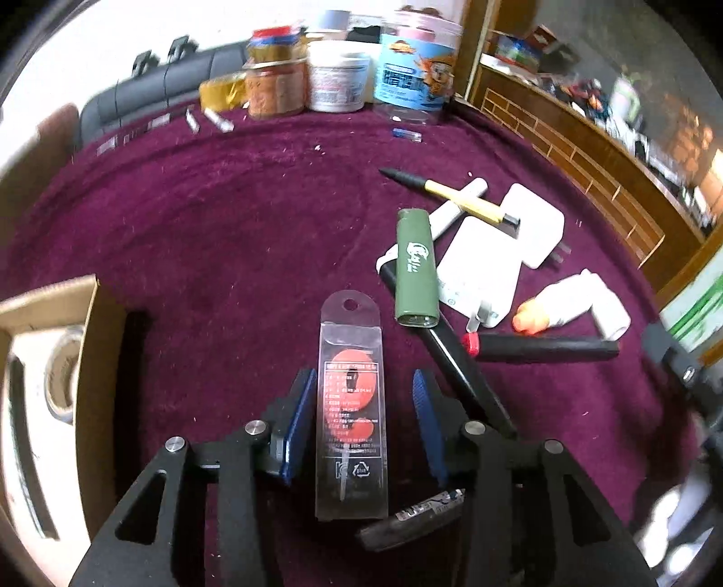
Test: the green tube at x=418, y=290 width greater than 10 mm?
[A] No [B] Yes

B

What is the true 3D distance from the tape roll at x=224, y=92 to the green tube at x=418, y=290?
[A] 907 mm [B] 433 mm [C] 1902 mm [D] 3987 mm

B

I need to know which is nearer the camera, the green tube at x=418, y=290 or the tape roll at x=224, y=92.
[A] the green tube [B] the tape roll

A

